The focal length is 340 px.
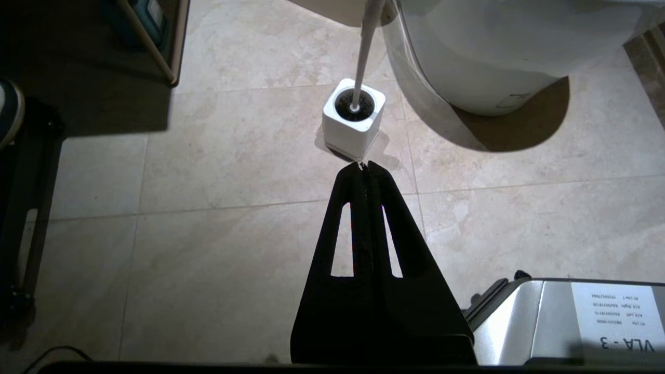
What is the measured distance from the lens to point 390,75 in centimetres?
85.3

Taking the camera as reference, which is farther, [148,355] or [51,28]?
[51,28]

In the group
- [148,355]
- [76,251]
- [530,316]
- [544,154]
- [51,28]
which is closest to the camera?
[530,316]

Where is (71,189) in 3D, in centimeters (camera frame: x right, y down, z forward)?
(-58.7, 0.2, 74.6)

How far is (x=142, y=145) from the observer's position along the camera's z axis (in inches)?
30.81

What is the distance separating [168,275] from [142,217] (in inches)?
5.69

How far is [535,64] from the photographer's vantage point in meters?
0.578

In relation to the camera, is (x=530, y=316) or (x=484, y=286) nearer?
(x=530, y=316)

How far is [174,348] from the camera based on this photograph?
24.74 inches

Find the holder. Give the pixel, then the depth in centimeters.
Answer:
(354,132), 66.1 centimeters

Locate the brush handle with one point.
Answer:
[366, 41]

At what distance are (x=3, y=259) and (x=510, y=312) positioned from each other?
868 millimetres

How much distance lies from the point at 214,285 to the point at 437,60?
67.9 cm

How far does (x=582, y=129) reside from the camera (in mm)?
793

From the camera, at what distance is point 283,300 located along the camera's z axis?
0.658 metres

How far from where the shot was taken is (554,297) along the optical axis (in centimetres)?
41.5

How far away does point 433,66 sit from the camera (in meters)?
0.780

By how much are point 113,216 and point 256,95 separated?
422 millimetres

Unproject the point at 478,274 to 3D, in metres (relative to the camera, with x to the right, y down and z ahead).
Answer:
(0.293, 0.172, 0.674)
